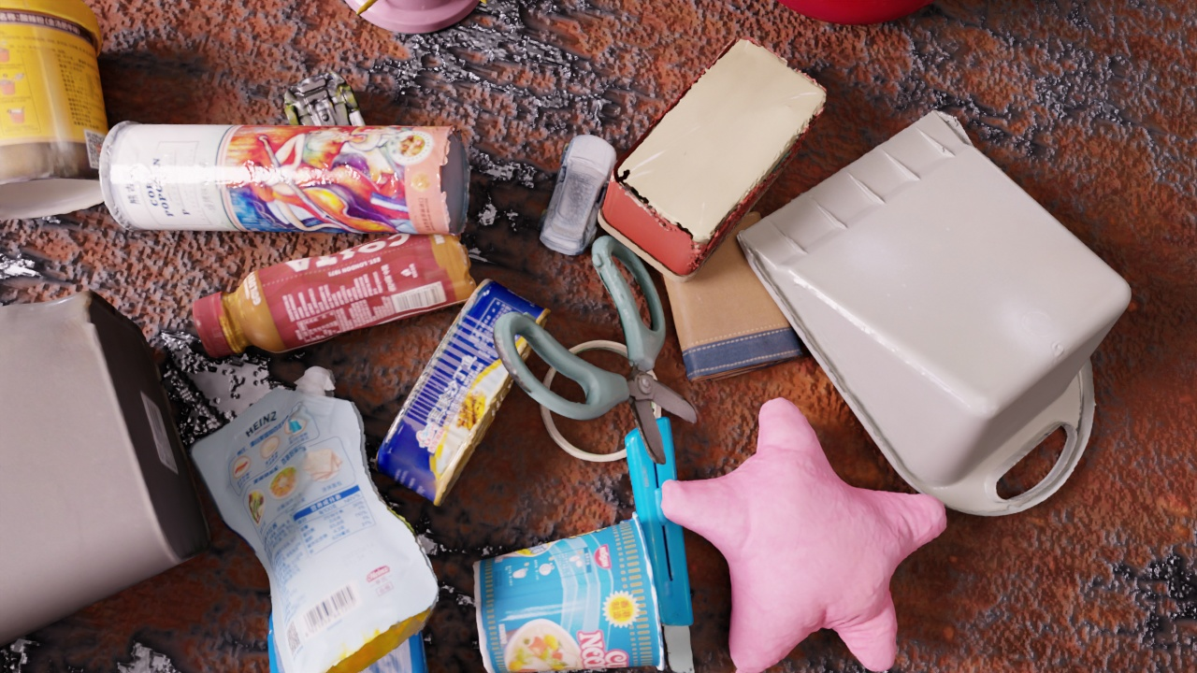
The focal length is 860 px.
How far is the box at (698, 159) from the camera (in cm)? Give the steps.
Edge pixels: (786, 61), (628, 247)
Actual size across the line of sight ≈ 17.0 cm
Size in the image = √((786 − 628)² + (247 − 61)²) = 244 px
Distance from the camera = focal length × actual size / size in the image = 860 × 17.0 / 244 = 59.9 cm
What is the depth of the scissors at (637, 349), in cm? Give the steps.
Edge pixels: (604, 236), (663, 463)
Actual size across the line of sight ≈ 15.4 cm
Size in the image = √((663 − 604)² + (463 − 236)²) = 235 px
Distance from the camera = focal length × actual size / size in the image = 860 × 15.4 / 235 = 56.4 cm
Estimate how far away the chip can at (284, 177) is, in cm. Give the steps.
Edge pixels: (100, 177), (469, 179)
Actual size across the line of sight ≈ 23.5 cm
Size in the image = √((469 − 100)² + (179 − 177)²) = 369 px
Distance from the camera = focal length × actual size / size in the image = 860 × 23.5 / 369 = 54.8 cm
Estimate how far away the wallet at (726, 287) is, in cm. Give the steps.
Edge pixels: (745, 216), (791, 359)
Actual size across the line of sight ≈ 11.0 cm
Size in the image = √((791 − 745)² + (359 − 216)²) = 150 px
Distance from the camera = focal length × actual size / size in the image = 860 × 11.0 / 150 = 63.1 cm
